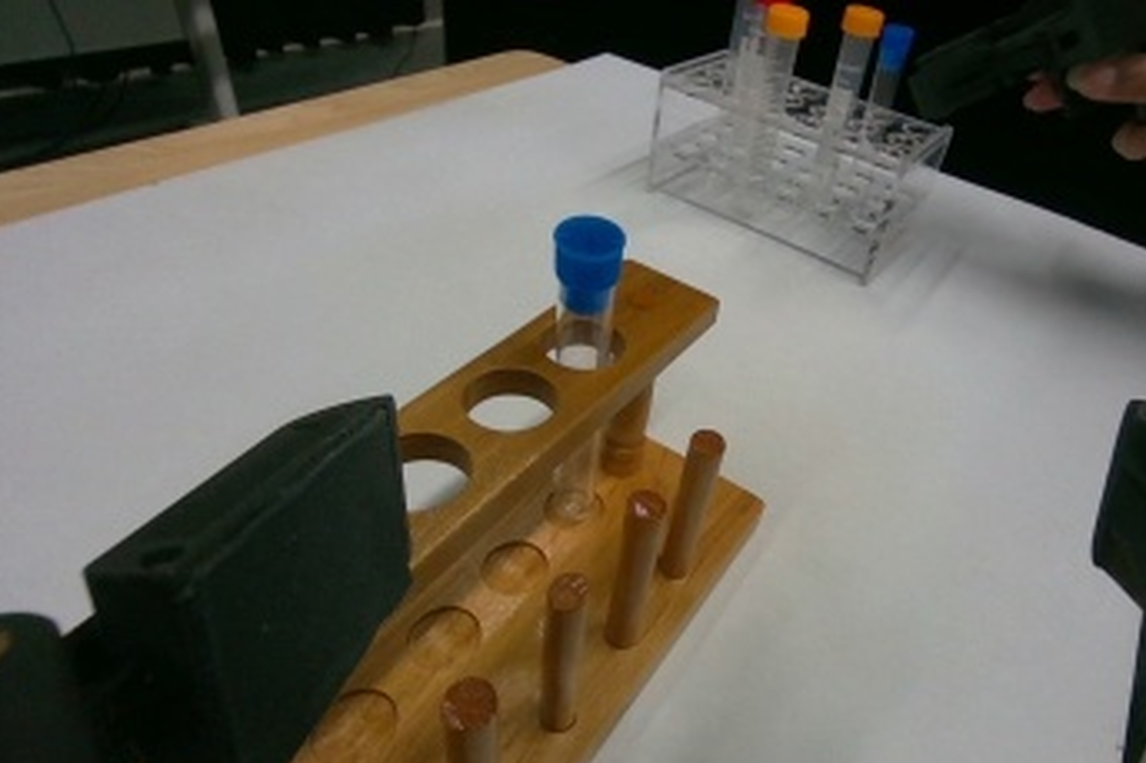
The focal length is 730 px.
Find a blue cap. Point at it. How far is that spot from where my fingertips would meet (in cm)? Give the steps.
Where the fingertips would meet: at (744, 448), depth ≈ 11.4 cm
Blue cap: at (587, 234), depth ≈ 16.8 cm
Forward = object depth - fingertip depth = 16.8 - 11.4 = 5.4 cm
Right of the fingertips ≈ -3.2 cm
Down from the fingertips ≈ -4.6 cm
Straight-line distance = sqrt(forward^2 + right^2 + down^2) = sqrt(5.4^2 + (-3.2)^2 + (-4.6)^2) = 7.8 cm
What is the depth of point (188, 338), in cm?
29.8
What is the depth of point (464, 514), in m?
0.146
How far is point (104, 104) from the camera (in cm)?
173.7
